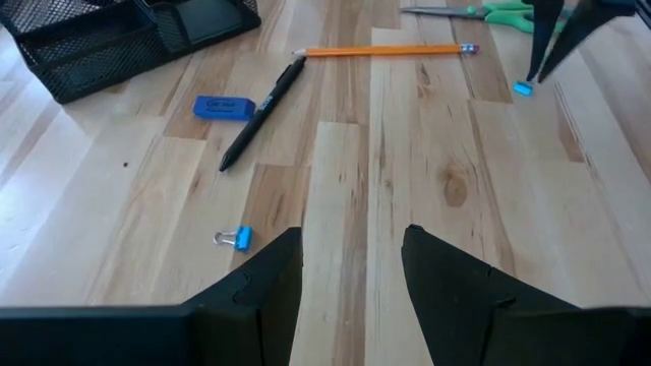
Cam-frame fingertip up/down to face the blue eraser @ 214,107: up
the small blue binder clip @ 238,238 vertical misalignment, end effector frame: down 5 centimetres
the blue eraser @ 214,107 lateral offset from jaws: left 10 centimetres
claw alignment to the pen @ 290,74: left 4 centimetres, up 5 centimetres
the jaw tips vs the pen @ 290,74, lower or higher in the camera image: lower
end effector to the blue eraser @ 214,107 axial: 18 centimetres
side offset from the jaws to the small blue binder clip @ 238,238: left 7 centimetres
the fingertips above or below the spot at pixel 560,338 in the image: above
